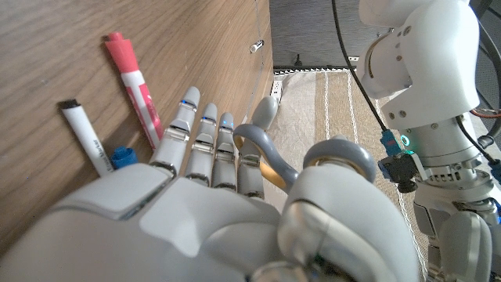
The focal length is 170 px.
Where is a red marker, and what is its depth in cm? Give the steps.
Location: (129, 74)
Opposite edges: (128, 93), (146, 85)
Apparent size = sqrt((146 - 128)^2 + (93 - 85)^2) = 20 px
Actual size: about 1.8 cm
Distance = focal length * actual size / apparent size = 170 * 1.8 / 20 = 15.3 cm
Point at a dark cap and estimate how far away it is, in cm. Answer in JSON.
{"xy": [70, 104], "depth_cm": 12.3}
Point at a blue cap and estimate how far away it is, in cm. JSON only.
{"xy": [121, 157], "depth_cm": 16.0}
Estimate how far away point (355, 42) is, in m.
1.75
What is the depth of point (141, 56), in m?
0.18
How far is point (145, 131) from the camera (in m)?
0.18
